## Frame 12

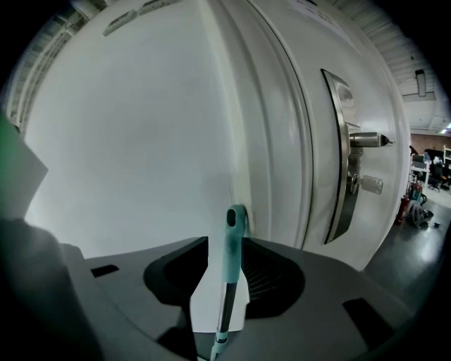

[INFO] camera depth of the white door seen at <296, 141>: 4.1 inches
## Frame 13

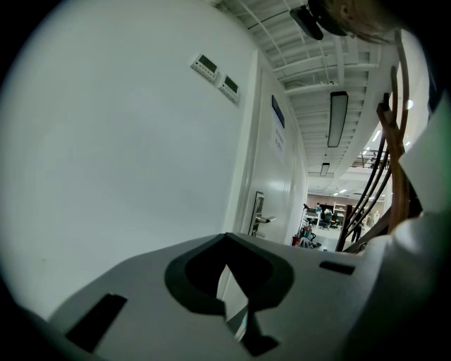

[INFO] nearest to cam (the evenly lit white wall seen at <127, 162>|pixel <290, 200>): The evenly lit white wall seen at <127, 162>
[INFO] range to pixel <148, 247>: 7.0 inches
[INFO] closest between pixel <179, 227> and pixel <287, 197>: Pixel <179, 227>
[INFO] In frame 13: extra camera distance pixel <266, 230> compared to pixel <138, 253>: 18.4 inches
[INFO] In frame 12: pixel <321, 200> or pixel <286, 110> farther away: Pixel <321, 200>
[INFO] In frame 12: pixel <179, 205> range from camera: 4.8 inches
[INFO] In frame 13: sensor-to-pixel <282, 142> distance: 28.7 inches
